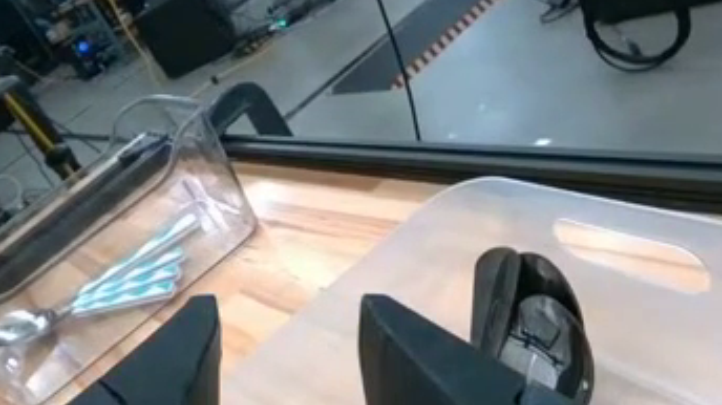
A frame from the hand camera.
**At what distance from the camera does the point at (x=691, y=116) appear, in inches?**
Somewhere near 74.0 in.

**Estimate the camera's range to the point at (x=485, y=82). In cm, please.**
About 257.3 cm.

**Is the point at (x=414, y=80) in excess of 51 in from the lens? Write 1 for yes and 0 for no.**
1

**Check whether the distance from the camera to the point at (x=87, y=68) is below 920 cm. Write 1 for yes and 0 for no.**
1

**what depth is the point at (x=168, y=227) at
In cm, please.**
Close to 60.3 cm.

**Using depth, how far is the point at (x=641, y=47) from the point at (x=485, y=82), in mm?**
approx 520 mm

